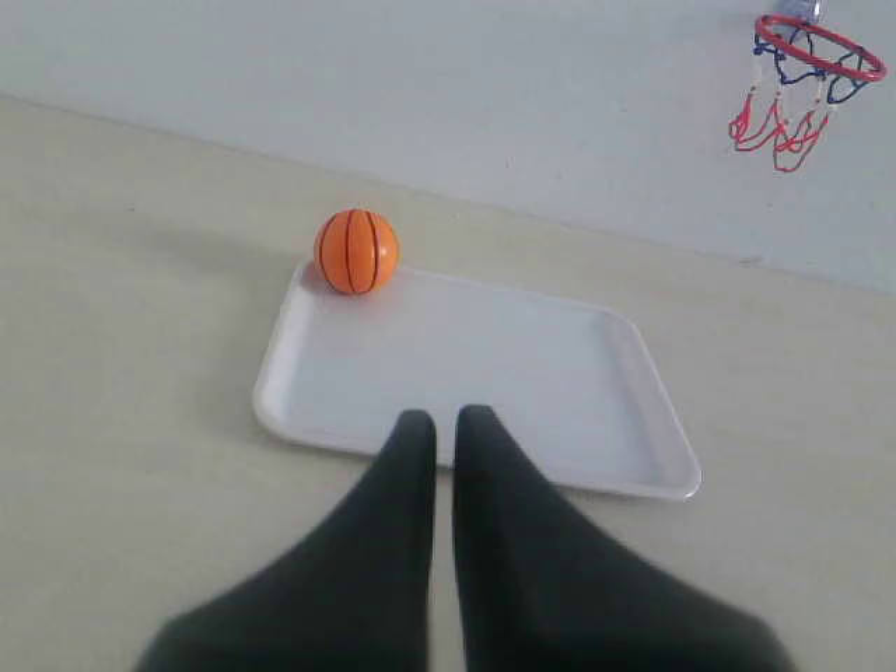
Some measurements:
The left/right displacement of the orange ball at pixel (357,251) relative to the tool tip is 6 cm left.
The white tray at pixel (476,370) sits 34 cm from the gripper's fingertips.
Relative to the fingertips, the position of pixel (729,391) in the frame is higher.
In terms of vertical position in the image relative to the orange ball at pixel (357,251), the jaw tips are further down.
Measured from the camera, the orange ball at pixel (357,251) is 47 cm away.
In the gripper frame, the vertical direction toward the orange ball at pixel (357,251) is down.
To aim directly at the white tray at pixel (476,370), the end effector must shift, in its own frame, down.
